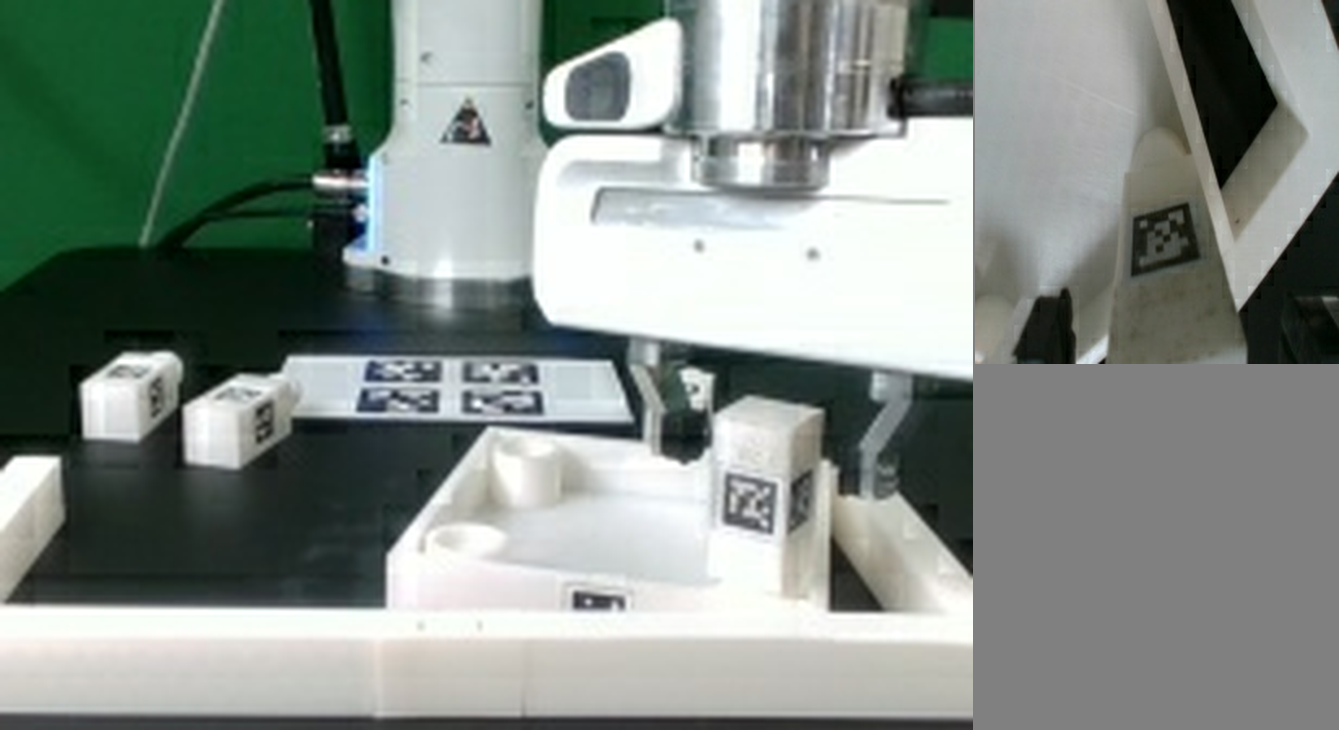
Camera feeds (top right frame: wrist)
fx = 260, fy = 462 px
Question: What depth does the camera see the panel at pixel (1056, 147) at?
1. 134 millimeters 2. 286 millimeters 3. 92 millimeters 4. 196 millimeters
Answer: 1

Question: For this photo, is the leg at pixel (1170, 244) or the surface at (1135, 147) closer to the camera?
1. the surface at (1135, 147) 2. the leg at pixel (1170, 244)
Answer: 2

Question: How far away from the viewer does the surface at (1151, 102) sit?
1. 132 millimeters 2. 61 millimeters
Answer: 1

